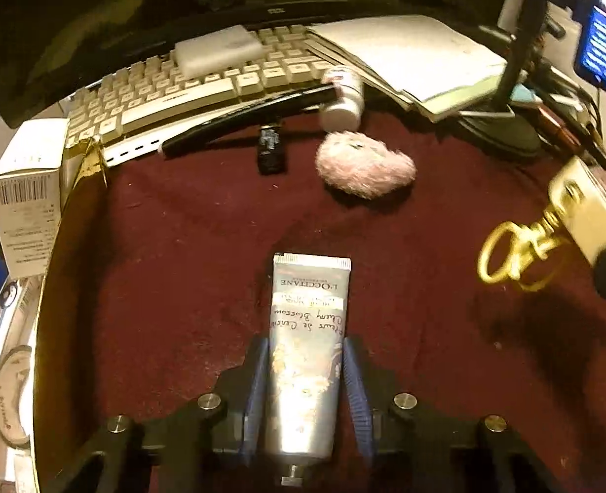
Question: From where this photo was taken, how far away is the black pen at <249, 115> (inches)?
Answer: 8.0 inches

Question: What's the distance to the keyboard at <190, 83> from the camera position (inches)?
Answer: 9.4 inches

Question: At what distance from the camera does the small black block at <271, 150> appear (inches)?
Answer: 7.4 inches

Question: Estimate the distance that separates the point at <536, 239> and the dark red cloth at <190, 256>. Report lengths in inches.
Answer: 6.3 inches

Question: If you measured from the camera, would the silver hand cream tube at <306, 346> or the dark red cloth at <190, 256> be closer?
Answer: the silver hand cream tube

